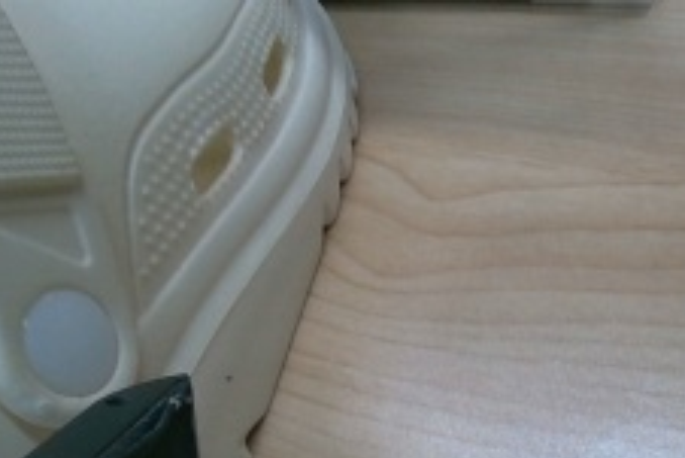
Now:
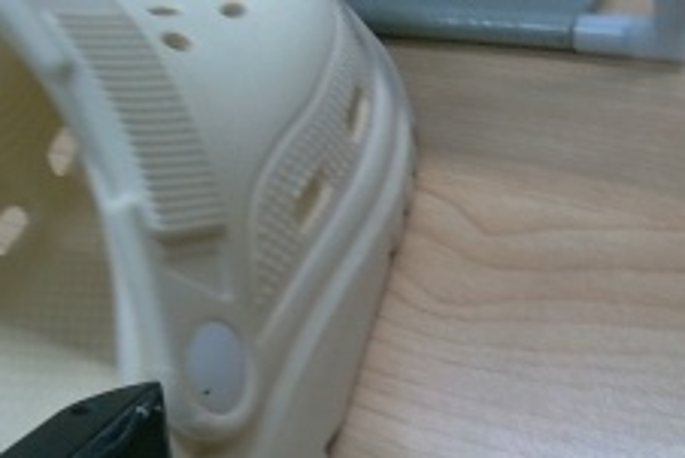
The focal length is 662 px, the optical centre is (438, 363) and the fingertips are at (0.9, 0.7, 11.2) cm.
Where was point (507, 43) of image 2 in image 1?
out of view
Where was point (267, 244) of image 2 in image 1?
[154, 207]
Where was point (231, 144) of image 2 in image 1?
[104, 92]
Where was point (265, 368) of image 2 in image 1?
[143, 345]
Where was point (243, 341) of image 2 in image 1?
[113, 313]
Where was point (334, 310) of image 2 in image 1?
[247, 285]
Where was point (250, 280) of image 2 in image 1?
[131, 248]
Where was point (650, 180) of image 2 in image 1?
[609, 132]
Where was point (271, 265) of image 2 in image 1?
[159, 231]
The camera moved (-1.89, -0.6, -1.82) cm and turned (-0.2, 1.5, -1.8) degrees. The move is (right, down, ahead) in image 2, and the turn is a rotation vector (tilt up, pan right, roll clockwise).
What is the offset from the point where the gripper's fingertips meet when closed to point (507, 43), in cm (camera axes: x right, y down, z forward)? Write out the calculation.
Same point in image 1: out of view, so can't triangulate
Estimated depth ≈ 22.5 cm
Right of the camera = (x − centre x) × depth ÷ focal length = (507 − 438) × 22.5 ÷ 662 = 2.3 cm
Down from the camera = (y − centre y) × depth ÷ focal length = (43 − 363) × 22.5 ÷ 662 = -10.9 cm
Offset = (right, down, depth) − fingertips = (2.3, -10.9, 22.5) − (0.9, 0.7, 11.2) = (1.4, -11.6, 11.3) cm
Between the fingers? no
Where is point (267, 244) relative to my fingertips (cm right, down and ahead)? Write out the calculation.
Same point in image 1: (154, 207)
Lens distortion: small
Corrected for the turn = (154, 207) rotated by (0.2, -1.5, 1.8) degrees = (138, 193)
Parallax in x = 138 − 267 = -129 px
Pixels from centre = 138 − 438 = -300 px
Depth = (focal length × move right − pixels from centre × move ahead) ÷ parallax = (662 × (-1.89) − (-300) × (-1.82)) ÷ (-129) = (-1251.18 − 546) ÷ (-129) = -1797.18 ÷ (-129) = 13.9 cm
Right of the camera = (x − centre x) × depth ÷ focal length = (267 − 438) × 13.9 ÷ 662 = -3.6 cm
Down from the camera = (y − centre y) × depth ÷ focal length = (244 − 363) × 13.9 ÷ 662 = -2.5 cm
Offset = (right, down, depth) − fingertips = (-3.6, -2.5, 13.9) − (0.9, 0.7, 11.2) = (-4.5, -3.2, 2.7) cm
Between the fingers? no
